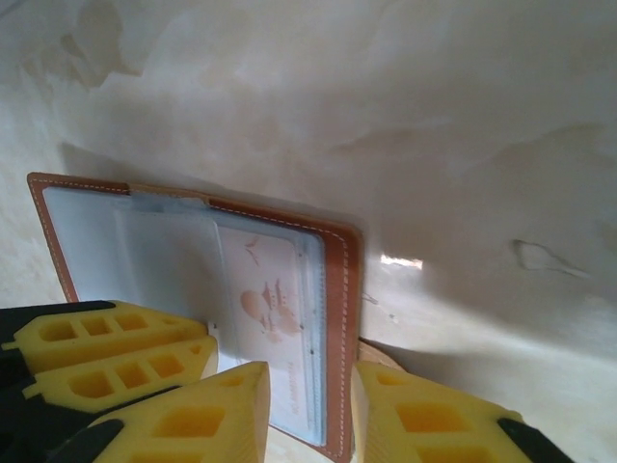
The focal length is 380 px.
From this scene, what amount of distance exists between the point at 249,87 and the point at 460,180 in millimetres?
65

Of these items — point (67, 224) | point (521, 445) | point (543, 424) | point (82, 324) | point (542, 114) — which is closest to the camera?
point (521, 445)

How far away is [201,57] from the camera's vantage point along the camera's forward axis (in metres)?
0.116

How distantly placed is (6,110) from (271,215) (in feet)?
0.556

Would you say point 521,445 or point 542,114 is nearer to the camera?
point 521,445

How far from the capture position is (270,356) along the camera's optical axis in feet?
0.470

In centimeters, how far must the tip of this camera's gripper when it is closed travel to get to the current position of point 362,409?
2.0

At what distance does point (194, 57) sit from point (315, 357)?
0.349ft

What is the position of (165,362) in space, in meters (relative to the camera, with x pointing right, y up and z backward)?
(-0.048, -0.043, -0.128)

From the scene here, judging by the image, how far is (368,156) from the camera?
0.330ft

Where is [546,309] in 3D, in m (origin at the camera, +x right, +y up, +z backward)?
(0.058, -0.018, -0.092)

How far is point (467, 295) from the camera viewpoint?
3.99 inches

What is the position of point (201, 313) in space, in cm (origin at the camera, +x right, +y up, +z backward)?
(-4.4, -3.2, -15.5)

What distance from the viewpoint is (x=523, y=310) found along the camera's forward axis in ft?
0.311

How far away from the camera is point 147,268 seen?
0.533 feet

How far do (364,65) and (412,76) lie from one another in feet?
0.040

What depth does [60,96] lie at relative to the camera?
0.163 meters

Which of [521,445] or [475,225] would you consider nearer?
[521,445]

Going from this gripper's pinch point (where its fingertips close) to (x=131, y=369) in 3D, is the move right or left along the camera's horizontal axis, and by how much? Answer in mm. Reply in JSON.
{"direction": "left", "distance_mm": 56}

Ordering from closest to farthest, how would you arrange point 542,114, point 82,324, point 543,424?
point 542,114, point 543,424, point 82,324

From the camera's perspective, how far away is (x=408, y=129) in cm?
9.3

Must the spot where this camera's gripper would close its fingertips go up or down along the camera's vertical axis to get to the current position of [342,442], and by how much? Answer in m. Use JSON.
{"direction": "down", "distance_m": 0.045}

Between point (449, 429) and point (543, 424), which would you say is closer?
point (449, 429)

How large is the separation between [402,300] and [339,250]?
0.024m

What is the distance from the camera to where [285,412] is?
0.503ft

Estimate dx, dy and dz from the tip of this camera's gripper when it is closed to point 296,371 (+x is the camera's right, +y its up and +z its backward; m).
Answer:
(-0.005, -0.015, -0.046)

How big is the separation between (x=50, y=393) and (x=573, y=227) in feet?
0.437
